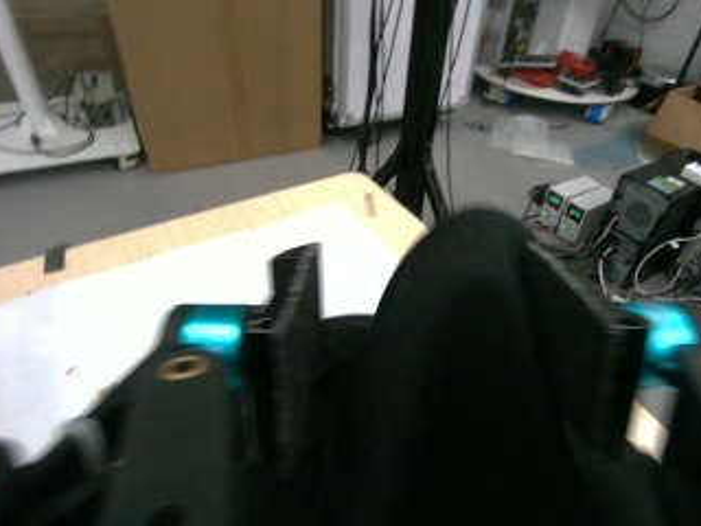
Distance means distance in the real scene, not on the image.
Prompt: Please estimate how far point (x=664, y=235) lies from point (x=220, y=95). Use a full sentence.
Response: Going straight from point (x=664, y=235) to point (x=220, y=95) covers 5.5 ft.

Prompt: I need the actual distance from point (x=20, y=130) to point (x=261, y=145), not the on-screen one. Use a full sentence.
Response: The actual distance between point (x=20, y=130) and point (x=261, y=145) is close to 3.3 ft.

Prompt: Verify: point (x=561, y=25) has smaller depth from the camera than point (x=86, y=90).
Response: No.

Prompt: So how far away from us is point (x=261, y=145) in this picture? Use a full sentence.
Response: From the lens, point (x=261, y=145) is about 6.9 ft away.

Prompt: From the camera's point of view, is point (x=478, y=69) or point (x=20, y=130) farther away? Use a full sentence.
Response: Of the two, point (x=20, y=130) and point (x=478, y=69), the farther is point (x=478, y=69).

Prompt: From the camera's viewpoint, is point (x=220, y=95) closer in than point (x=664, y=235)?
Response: No.

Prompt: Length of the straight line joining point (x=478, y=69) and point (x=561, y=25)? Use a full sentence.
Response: Point (x=478, y=69) and point (x=561, y=25) sit about 1.6 ft from each other.

